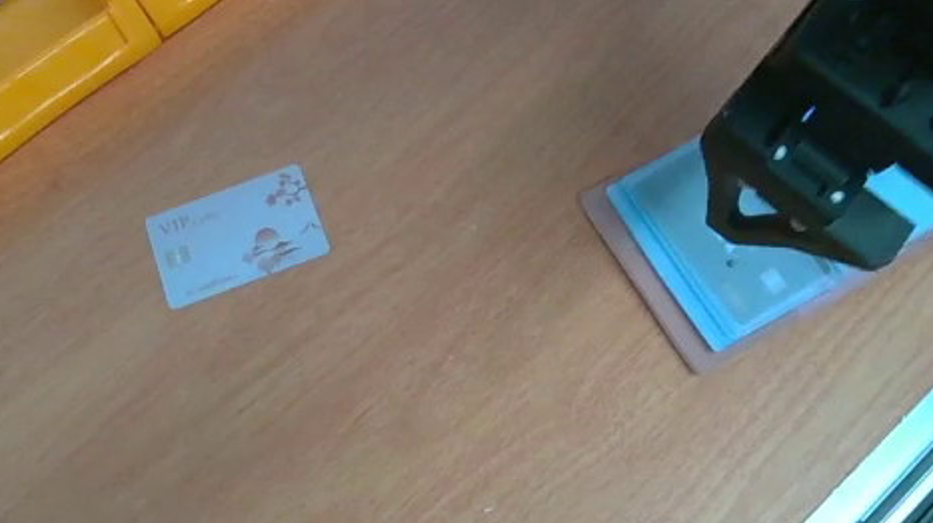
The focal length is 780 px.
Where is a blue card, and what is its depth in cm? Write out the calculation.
Location: (248, 230)
Endpoints: (158, 265), (314, 208)
Span in pixels = √((314 − 158)² + (265 − 208)²) = 166 px
Physical span ≈ 8.4 cm
Depth = focal length × physical span ÷ span in pixels = 780 × 8.4 ÷ 166 = 39.5 cm
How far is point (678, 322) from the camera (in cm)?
36.8
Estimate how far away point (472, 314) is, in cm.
37.8
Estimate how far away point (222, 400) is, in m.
0.374
